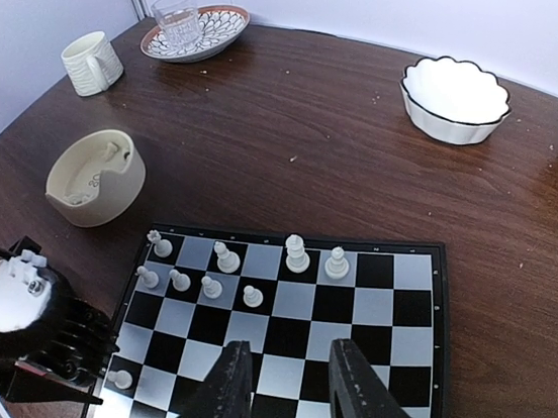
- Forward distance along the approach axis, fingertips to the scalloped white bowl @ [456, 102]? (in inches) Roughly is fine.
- ~14 inches.
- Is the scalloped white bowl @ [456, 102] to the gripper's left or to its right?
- Right.
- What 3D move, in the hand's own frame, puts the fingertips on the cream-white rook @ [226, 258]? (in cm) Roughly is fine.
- Left: 5 centimeters, down: 9 centimeters and forward: 16 centimeters.
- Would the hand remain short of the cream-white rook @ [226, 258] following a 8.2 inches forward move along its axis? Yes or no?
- No.
